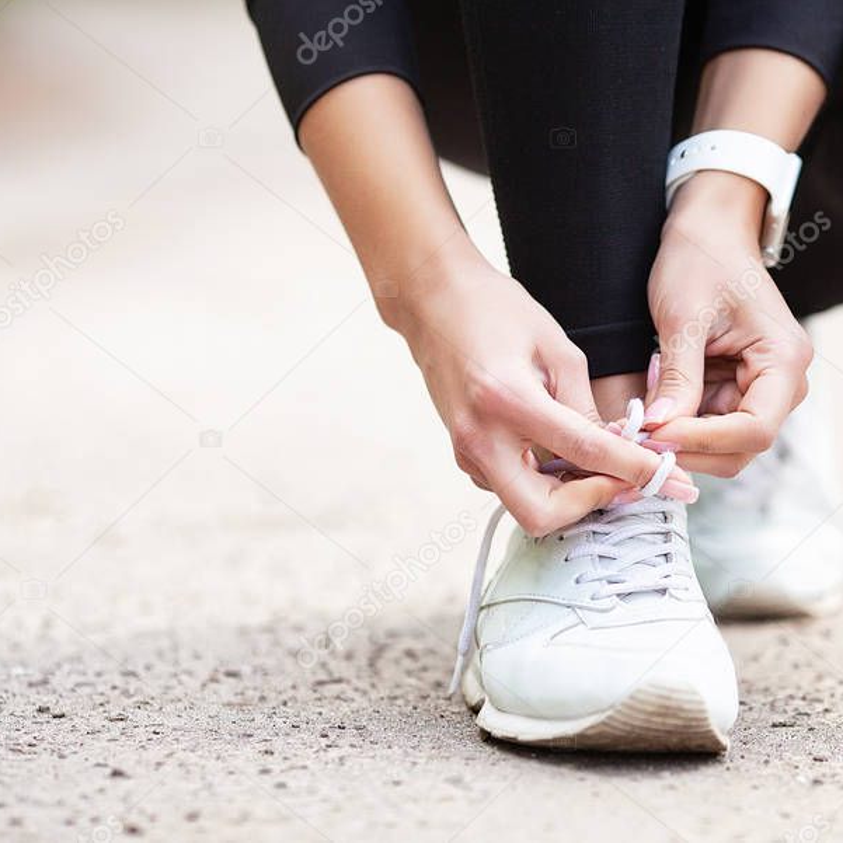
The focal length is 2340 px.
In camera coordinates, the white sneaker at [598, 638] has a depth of eight hundred seventy-three millimetres.
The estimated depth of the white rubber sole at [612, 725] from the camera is eight hundred fifty millimetres.
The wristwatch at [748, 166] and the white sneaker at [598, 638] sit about one hundred ninety-nine millimetres from each other.
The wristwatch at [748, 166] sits nine hundred thirty-two millimetres from the camera.
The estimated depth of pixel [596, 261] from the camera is nine hundred four millimetres.
